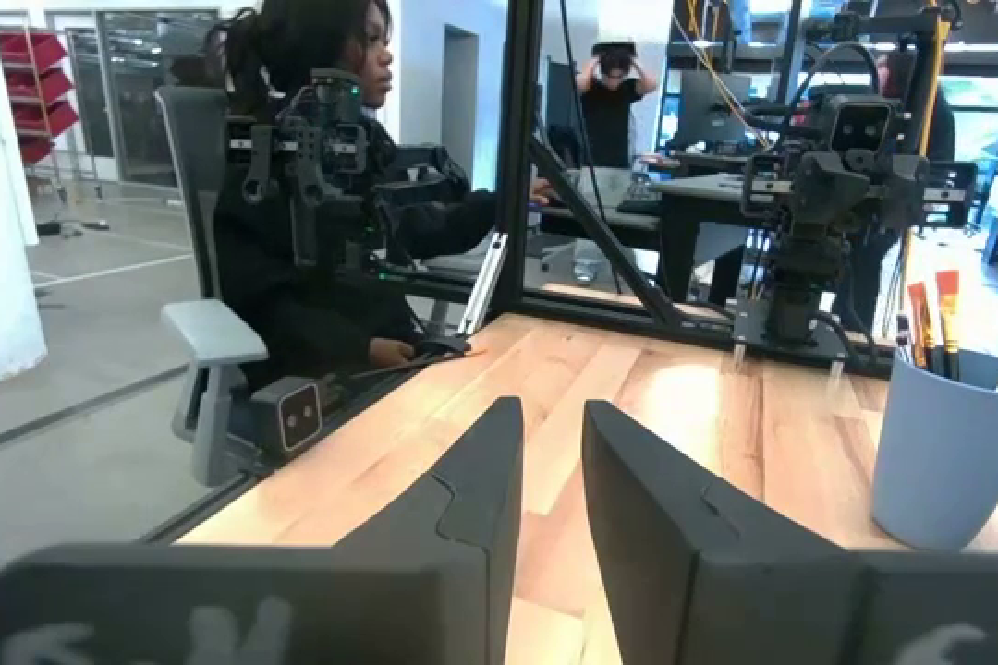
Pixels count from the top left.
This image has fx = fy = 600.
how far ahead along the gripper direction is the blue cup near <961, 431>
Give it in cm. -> Around 21.7 cm forward.
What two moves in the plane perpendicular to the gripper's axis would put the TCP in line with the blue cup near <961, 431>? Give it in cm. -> Move the gripper 26.4 cm to the right and 12.3 cm down.
